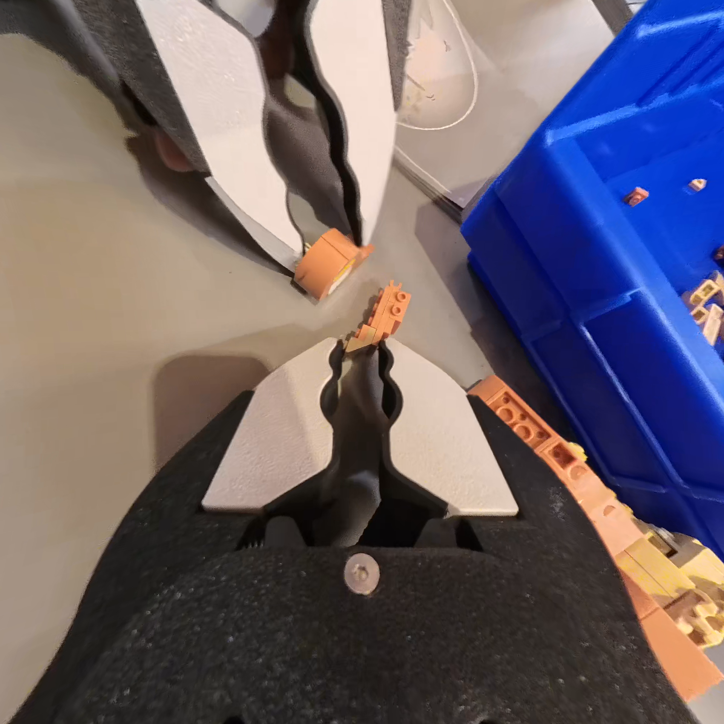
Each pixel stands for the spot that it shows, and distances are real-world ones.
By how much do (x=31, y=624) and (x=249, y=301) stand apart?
0.140m

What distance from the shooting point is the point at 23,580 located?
4.21 inches

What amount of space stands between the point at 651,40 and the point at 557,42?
253mm

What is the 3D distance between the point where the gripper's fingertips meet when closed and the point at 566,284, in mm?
87

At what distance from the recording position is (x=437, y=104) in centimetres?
19.9

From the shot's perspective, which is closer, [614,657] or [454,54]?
[614,657]

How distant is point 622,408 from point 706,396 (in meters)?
0.025

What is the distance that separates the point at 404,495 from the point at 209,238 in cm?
14.8

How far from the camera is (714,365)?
0.324 ft

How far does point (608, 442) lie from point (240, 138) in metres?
0.188

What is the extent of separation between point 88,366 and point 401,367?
129 mm

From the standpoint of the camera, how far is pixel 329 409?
0.105 m

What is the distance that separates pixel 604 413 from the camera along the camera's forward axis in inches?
5.04

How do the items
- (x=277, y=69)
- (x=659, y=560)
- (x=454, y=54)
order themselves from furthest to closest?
(x=454, y=54) → (x=277, y=69) → (x=659, y=560)

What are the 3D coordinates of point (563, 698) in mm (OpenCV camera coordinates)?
(26, 43, 39)

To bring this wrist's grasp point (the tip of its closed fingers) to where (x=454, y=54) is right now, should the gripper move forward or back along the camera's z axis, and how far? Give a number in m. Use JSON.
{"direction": "forward", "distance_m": 0.066}

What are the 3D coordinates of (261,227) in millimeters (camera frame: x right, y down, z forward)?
(-41, -55, 124)

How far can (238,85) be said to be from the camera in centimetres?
9.5

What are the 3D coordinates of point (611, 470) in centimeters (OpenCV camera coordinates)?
(11.3, 4.9, 13.8)

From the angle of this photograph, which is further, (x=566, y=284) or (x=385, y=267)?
(x=385, y=267)

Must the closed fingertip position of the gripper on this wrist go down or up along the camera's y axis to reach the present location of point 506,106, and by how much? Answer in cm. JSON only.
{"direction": "up", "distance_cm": 17.3}

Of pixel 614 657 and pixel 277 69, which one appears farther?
pixel 277 69

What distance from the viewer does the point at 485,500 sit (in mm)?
65

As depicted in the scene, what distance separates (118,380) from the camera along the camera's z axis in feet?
0.418

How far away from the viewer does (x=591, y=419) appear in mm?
135

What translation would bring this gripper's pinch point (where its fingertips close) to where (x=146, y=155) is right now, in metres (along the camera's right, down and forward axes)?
(-0.107, -0.094, 0.007)

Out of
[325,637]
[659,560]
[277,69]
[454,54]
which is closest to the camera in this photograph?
[325,637]
